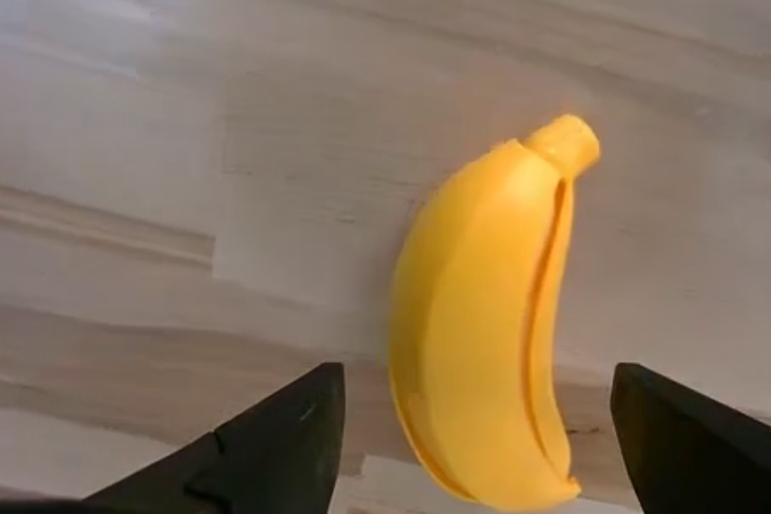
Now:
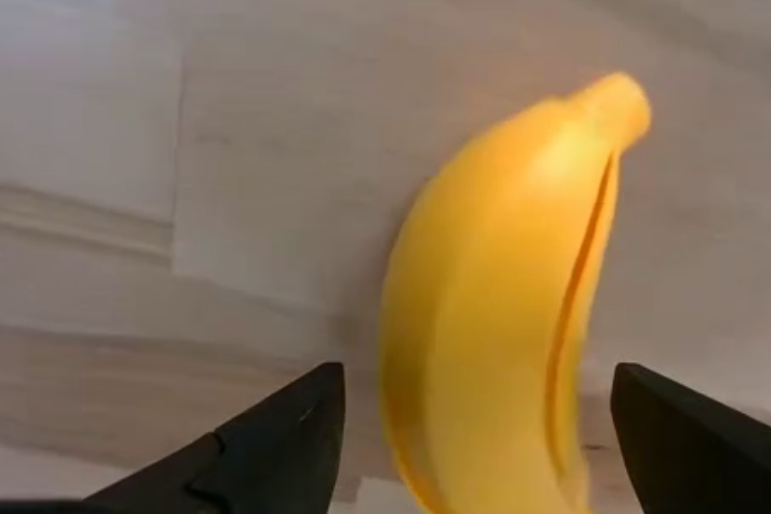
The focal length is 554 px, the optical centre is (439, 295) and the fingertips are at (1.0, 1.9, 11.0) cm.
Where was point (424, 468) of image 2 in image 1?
[428, 438]
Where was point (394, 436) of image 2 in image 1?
[401, 410]
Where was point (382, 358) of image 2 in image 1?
[389, 349]
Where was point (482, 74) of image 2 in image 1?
[460, 118]
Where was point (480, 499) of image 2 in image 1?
[478, 469]
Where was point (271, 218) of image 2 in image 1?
[294, 233]
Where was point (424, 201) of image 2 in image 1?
[421, 221]
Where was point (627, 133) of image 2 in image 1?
[579, 163]
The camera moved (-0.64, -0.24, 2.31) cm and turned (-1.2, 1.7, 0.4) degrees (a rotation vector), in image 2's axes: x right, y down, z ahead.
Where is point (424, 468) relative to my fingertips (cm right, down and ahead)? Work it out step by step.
In image 1: (428, 438)
Lens distortion: small
Without the rotation = (428, 438) rotated by (1.2, -1.7, -0.4) degrees = (413, 426)
Disparity in y = 426 - 468 = -42 px
Pixels from centre = 426 - 295 = 131 px
Depth = (focal length * move down - pixels from centre * move ahead) / disparity = (554 * (-0.24) - 131 * 2.31) / (-42) = (-132.96 - 302.61) / (-42) = -435.57 / (-42) = 10.4 cm
Right of the camera = (x - centre x) * depth / focal length = (424 - 439) * 10.4 / 554 = -0.3 cm
Down from the camera = (y - centre y) * depth / focal length = (468 - 295) * 10.4 / 554 = 3.2 cm
Offset = (right, down, depth) - fingertips = (-0.3, 3.2, 10.4) - (1.0, 1.9, 11.0) = (-1.3, 1.3, -0.6) cm
Between the fingers? maybe
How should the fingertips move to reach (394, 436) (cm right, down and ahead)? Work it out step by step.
In image 1: (401, 410)
Lens distortion: small
Without the rotation = (401, 410) rotated by (1.2, -1.7, -0.4) degrees = (385, 399)
Disparity in y = 399 - 436 = -37 px
Pixels from centre = 399 - 295 = 104 px
Depth = (focal length * move down - pixels from centre * move ahead) / disparity = (554 * (-0.24) - 104 * 2.31) / (-37) = (-132.96 - 240.24) / (-37) = -373.2 / (-37) = 10.1 cm
Right of the camera = (x - centre x) * depth / focal length = (394 - 439) * 10.1 / 554 = -0.8 cm
Down from the camera = (y - centre y) * depth / focal length = (436 - 295) * 10.1 / 554 = 2.6 cm
Offset = (right, down, depth) - fingertips = (-0.8, 2.6, 10.1) - (1.0, 1.9, 11.0) = (-1.8, 0.7, -0.9) cm
Between the fingers? yes
